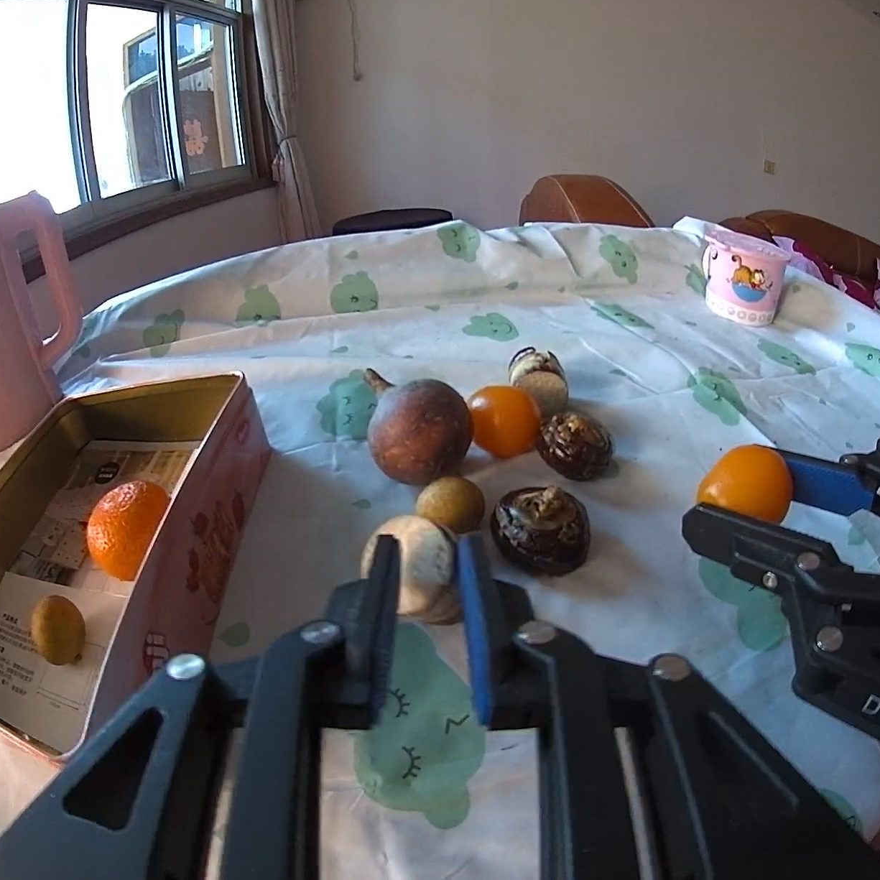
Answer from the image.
**If someone pokes the right side of the orange fruit at (x=127, y=515) from the camera's perspective, does it slide closer or farther with respect to the brown round fruit at (x=423, y=424)?**
farther

**If the orange fruit at (x=127, y=515) were slid straight toward the brown round fruit at (x=423, y=424), would it move right or left across the image?**
right

